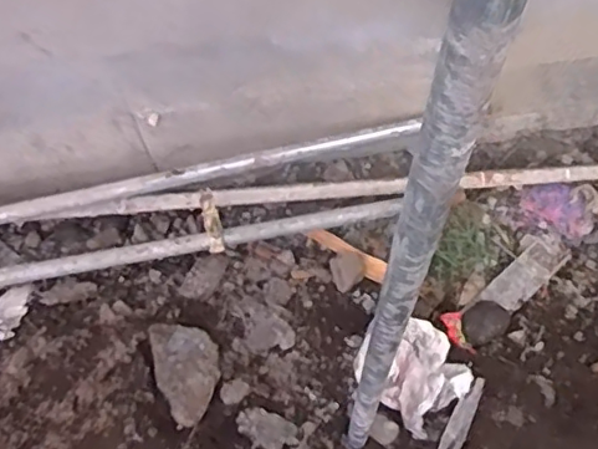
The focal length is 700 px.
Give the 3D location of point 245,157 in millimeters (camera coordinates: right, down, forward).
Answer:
(-147, -185, 1927)

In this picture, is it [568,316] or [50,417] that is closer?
[50,417]

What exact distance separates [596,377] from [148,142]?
134.7cm

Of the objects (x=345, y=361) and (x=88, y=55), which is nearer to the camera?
(x=88, y=55)

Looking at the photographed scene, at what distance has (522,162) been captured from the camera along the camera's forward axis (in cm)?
221.0

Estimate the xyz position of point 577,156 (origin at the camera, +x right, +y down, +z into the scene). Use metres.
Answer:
(0.885, -0.217, 2.209)

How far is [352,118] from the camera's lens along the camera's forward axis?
194.3cm

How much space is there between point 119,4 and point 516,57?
1039mm

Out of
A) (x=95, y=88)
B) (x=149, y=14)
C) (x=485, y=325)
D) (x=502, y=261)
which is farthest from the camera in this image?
(x=502, y=261)

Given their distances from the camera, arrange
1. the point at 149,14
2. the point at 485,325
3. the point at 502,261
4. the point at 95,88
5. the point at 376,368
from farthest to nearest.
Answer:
the point at 502,261 > the point at 485,325 > the point at 95,88 > the point at 149,14 > the point at 376,368

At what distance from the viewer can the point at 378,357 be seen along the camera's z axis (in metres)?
1.075

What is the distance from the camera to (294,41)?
1.681 meters

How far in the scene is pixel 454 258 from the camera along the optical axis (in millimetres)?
2071

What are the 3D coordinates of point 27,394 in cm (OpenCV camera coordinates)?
(-60.4, 38.0, 156.9)

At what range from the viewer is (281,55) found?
5.621ft

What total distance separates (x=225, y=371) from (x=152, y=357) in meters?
0.178

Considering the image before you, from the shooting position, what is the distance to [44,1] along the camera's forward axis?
1401 mm

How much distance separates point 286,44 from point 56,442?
103.9 centimetres

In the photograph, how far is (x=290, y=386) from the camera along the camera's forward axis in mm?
1713

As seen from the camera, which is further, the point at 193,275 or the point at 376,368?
the point at 193,275

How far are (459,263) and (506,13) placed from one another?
1.673m

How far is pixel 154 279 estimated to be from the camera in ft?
6.318

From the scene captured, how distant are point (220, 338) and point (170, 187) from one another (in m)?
0.459
